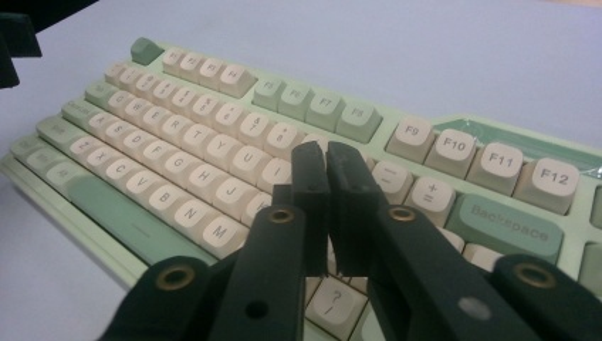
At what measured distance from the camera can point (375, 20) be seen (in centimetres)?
28.0

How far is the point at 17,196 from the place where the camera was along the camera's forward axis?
201 mm

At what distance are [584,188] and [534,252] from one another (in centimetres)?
4.0

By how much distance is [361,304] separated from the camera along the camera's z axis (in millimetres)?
108

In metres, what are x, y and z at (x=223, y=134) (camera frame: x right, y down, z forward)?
(-0.043, -0.020, 0.174)

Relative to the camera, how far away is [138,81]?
0.679 ft

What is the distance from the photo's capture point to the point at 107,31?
341 mm

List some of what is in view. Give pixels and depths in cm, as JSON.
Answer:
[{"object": "keyboard", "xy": [215, 162], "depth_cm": 16.2}]

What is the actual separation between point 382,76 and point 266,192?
0.459 ft

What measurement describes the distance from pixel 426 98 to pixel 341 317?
0.527 ft

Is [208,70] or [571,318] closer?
[571,318]

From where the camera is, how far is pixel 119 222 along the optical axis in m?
0.146

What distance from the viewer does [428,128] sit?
140 mm

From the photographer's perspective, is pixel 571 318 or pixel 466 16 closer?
pixel 571 318

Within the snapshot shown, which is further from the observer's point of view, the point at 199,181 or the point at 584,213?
the point at 199,181

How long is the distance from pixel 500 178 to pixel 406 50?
15.7 cm

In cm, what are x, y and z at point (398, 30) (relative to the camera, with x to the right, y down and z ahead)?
(8.4, -12.0, 26.4)

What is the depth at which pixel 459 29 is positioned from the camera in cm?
25.3
